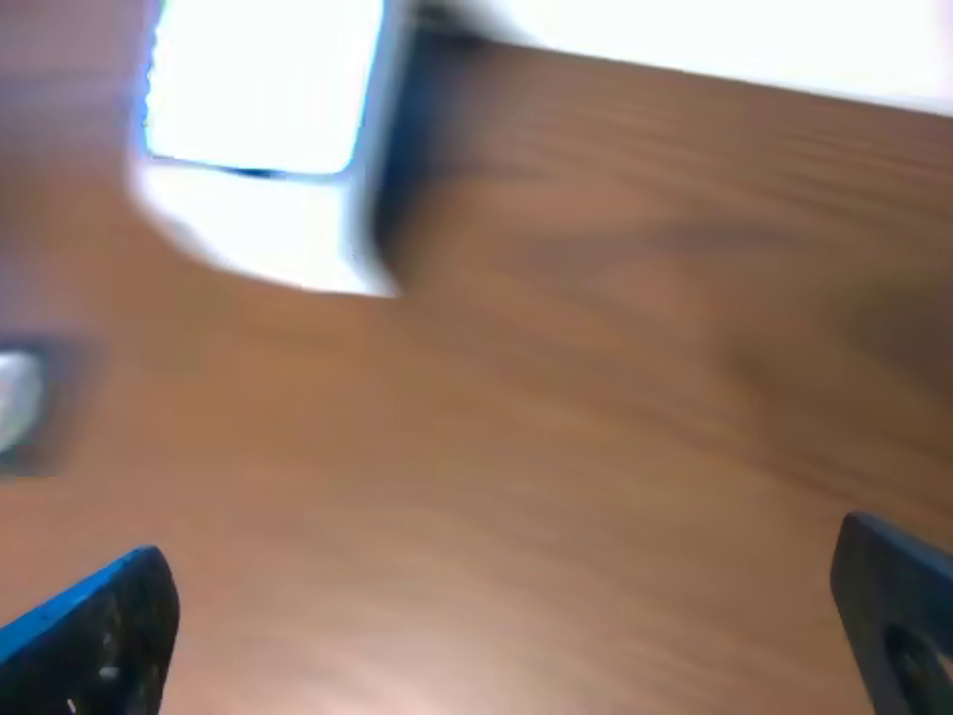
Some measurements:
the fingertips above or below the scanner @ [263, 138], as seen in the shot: Below.
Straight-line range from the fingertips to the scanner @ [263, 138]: 23.0 cm.
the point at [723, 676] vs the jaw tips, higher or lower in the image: Lower.
